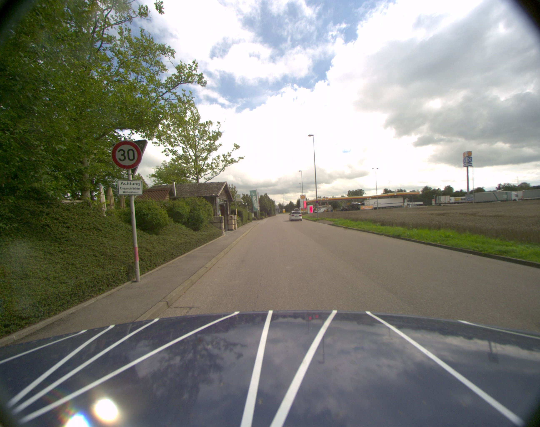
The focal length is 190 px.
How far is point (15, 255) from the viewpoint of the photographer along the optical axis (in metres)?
3.11

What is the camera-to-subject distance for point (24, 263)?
3019mm

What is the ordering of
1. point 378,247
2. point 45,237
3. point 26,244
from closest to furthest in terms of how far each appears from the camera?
point 26,244 < point 45,237 < point 378,247

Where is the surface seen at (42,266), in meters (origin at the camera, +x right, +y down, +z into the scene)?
(-3.77, 0.83, 3.13)

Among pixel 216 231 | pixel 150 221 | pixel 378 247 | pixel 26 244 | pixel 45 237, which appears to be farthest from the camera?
pixel 216 231

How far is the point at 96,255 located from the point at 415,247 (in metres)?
10.1

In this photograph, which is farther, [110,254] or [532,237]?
[532,237]

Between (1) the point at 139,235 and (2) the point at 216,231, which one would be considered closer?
(1) the point at 139,235

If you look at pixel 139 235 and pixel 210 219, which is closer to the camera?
pixel 139 235

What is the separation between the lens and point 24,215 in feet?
12.4

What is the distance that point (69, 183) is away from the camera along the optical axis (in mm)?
4690

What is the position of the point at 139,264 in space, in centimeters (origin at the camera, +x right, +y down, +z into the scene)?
(-307, 113, 442)

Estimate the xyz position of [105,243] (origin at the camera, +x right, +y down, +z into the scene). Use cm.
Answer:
(-388, 65, 444)

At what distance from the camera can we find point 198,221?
8709 mm

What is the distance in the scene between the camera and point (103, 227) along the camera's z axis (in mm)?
4885

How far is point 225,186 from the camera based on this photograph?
45.6ft

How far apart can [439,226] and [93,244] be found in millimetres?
13570

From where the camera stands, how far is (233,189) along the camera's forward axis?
3848 centimetres

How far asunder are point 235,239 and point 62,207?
7.62 m

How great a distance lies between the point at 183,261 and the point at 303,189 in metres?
47.0

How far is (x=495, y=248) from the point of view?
20.1 feet

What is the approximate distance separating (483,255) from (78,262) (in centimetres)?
1012

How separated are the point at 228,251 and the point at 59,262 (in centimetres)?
502
